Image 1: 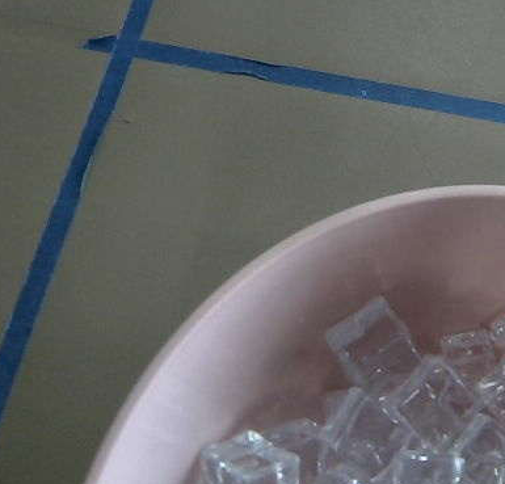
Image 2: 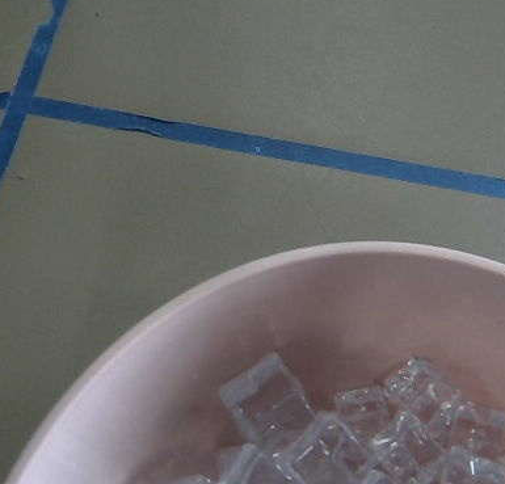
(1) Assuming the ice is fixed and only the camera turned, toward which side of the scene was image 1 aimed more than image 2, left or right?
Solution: left
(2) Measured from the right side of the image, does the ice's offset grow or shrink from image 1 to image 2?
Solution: grow
